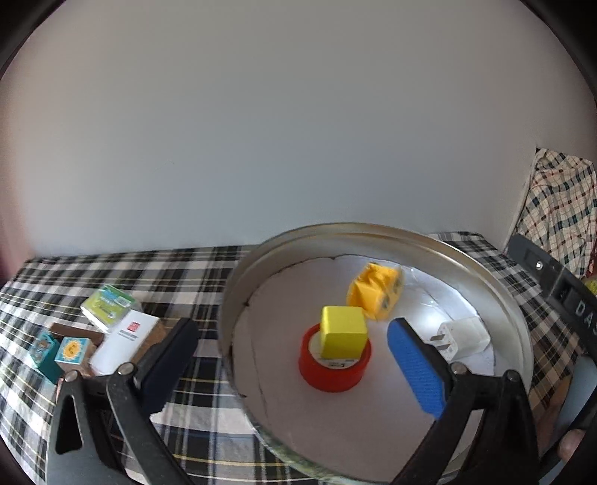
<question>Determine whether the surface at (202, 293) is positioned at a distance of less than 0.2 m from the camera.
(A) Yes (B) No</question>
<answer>(B)</answer>
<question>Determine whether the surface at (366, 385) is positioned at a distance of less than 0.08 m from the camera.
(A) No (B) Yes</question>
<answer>(A)</answer>
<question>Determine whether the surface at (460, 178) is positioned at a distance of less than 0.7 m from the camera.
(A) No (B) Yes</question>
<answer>(B)</answer>
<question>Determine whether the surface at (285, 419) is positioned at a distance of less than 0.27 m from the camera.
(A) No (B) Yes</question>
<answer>(B)</answer>
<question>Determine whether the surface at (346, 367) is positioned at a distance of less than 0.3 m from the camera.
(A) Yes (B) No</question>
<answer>(A)</answer>
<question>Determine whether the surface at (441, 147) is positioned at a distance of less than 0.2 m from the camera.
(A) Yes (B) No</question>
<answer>(B)</answer>
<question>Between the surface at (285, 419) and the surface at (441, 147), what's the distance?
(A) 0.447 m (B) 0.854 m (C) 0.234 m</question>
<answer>(A)</answer>
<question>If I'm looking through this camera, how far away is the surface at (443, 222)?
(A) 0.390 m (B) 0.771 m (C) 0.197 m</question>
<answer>(A)</answer>
